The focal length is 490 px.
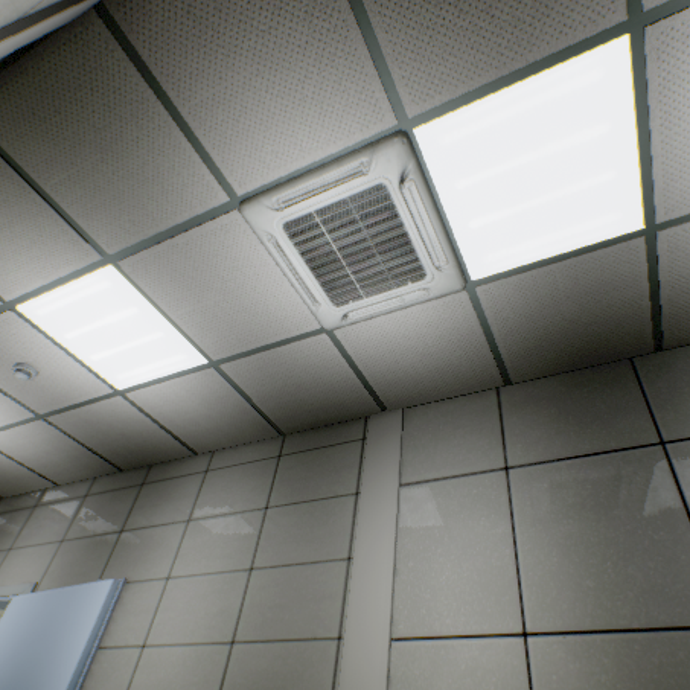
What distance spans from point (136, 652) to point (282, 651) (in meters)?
1.28

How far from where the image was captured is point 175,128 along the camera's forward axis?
256 centimetres

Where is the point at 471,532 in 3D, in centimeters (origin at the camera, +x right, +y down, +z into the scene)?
(79, 117, 291)

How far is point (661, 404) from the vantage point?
9.43 ft

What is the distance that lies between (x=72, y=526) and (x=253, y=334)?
3162 millimetres

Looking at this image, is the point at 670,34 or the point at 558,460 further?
the point at 558,460

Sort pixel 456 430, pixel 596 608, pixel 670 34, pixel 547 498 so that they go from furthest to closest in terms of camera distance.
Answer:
1. pixel 456 430
2. pixel 547 498
3. pixel 596 608
4. pixel 670 34

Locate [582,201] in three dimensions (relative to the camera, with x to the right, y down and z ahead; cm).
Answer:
(124, -74, 250)

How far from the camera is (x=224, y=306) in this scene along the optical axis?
336 cm

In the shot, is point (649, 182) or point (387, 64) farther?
point (649, 182)

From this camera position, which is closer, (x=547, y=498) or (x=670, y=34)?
(x=670, y=34)

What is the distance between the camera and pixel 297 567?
3337 mm

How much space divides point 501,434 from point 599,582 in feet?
3.67

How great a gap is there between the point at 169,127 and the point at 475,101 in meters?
1.49

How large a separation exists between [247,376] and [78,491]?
2.90 m

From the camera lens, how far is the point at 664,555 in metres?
2.32

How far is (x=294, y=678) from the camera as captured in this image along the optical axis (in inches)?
110

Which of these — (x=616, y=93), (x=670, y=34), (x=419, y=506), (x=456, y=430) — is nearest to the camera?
(x=670, y=34)

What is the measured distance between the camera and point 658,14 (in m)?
1.96

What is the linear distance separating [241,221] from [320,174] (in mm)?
578

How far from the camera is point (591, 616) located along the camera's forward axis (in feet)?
7.52

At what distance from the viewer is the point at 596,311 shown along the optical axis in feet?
9.73

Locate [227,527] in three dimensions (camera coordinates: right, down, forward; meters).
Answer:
(-0.94, 1.49, 3.92)
